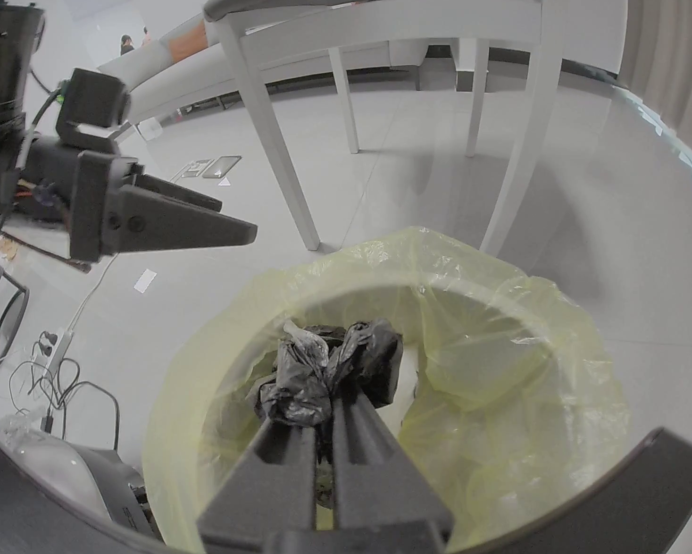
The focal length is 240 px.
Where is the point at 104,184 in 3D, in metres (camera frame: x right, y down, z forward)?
(-0.096, -0.034, 0.065)

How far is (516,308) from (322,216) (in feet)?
1.555

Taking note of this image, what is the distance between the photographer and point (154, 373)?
39.2 cm

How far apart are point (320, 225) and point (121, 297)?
0.592m

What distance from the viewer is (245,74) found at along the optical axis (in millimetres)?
212

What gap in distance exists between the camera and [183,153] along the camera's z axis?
983 millimetres

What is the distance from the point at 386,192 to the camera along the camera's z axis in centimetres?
56.1

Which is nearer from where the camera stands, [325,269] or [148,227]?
[148,227]

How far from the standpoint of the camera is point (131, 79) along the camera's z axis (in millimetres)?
1149

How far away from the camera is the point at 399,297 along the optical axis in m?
0.163

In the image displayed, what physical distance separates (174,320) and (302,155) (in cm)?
60.6

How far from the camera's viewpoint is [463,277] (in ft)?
0.494

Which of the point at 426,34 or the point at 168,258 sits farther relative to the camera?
the point at 168,258

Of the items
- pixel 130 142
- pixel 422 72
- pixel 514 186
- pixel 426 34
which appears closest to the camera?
pixel 426 34

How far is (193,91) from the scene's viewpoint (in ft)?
3.642

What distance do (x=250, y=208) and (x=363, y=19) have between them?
21.53 inches

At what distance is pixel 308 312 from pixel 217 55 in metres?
1.617

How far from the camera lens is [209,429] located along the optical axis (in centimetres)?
11.8

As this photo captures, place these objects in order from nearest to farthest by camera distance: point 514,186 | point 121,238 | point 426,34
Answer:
point 121,238, point 426,34, point 514,186

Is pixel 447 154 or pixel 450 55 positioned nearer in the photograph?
pixel 447 154

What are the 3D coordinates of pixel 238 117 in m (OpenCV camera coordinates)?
(-0.586, -0.872, 1.094)

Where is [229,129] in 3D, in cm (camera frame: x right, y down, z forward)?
(-58.5, -74.0, 101.4)

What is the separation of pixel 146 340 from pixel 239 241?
52.7 cm
